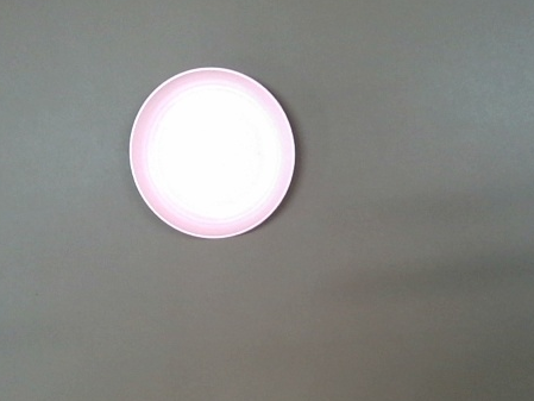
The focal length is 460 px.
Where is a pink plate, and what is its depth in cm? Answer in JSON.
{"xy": [211, 152], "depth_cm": 56.2}
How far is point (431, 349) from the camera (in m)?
0.609
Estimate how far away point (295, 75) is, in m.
0.545
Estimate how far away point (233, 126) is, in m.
0.554
